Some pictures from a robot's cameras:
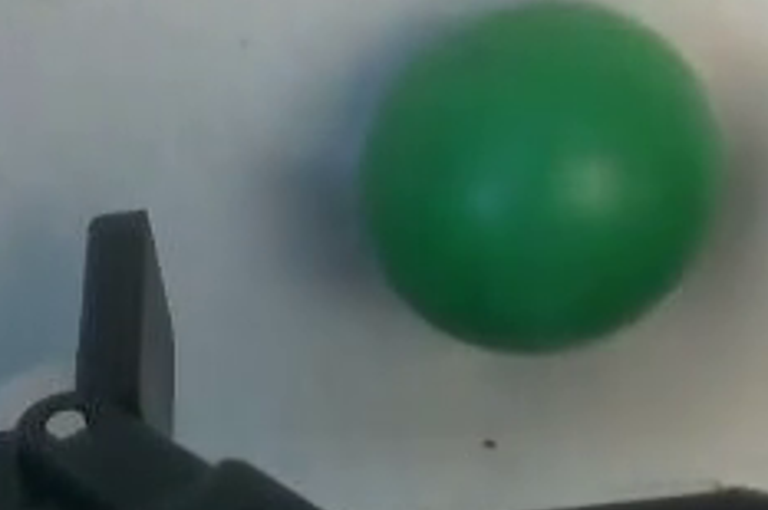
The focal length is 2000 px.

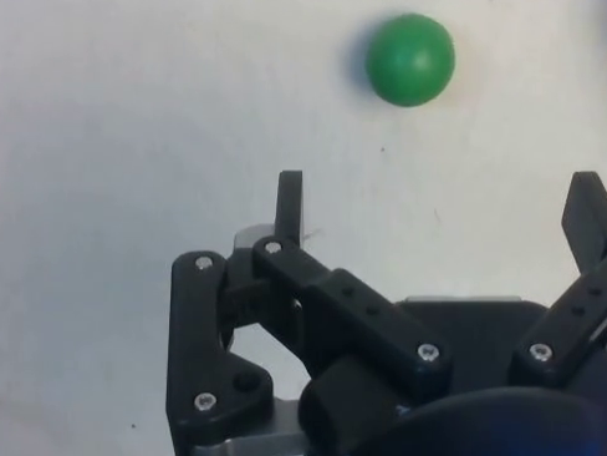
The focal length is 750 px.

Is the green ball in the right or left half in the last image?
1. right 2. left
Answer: 1
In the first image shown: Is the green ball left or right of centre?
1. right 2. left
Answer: 1
